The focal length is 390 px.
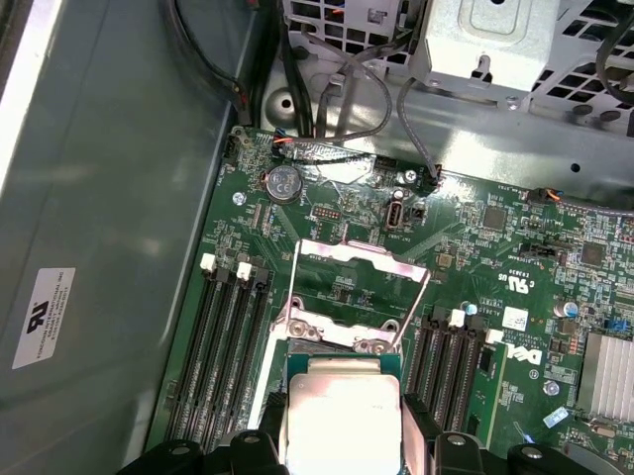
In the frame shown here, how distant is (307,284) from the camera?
0.224 meters

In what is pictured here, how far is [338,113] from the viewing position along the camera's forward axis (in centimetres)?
25.0

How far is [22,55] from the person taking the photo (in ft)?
0.270

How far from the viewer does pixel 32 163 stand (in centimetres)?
9.8

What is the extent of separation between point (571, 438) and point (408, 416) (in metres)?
0.139

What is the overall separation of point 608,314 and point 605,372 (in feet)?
0.109

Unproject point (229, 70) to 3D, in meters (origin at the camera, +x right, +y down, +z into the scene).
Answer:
(-0.049, -0.097, 0.220)

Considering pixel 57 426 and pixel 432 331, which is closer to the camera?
pixel 57 426

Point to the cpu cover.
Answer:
(356, 256)

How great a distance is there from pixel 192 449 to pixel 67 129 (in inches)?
3.67

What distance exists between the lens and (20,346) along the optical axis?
11.1cm

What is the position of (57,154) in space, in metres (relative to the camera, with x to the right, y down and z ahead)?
(-0.071, -0.024, 0.107)

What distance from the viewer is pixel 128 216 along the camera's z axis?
152 millimetres

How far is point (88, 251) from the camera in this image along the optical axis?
0.132m

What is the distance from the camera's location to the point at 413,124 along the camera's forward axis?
24.6 cm

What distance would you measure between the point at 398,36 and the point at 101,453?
9.24 inches

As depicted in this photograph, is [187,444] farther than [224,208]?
No

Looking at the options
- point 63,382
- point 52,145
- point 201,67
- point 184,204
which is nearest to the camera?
point 52,145
